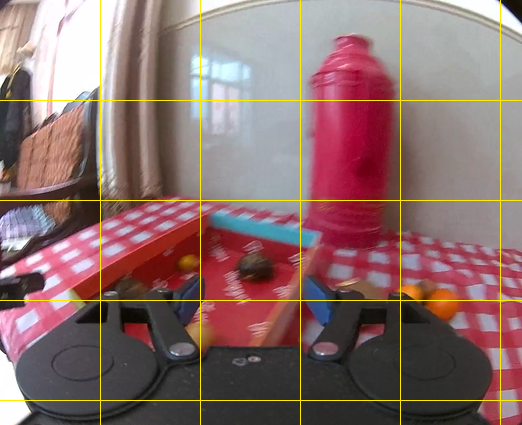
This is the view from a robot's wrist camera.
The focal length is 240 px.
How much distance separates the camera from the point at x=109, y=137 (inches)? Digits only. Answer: 22.2
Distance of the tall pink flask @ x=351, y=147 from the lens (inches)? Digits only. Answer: 12.8
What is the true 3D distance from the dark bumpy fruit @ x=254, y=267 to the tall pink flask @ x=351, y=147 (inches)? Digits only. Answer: 8.6
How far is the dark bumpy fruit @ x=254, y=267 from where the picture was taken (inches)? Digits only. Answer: 11.3
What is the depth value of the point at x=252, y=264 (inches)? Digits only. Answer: 11.4
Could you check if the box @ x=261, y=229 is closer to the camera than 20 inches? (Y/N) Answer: Y
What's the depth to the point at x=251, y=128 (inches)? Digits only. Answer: 21.7
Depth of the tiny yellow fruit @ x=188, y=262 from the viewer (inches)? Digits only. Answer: 12.0
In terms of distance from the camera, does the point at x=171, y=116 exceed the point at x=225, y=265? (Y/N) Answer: Y
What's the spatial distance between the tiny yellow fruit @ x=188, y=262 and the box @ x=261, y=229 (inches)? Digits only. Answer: 4.2
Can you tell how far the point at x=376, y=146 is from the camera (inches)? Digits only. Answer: 12.4
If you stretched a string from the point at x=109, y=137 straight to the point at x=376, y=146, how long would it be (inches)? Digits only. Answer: 25.4
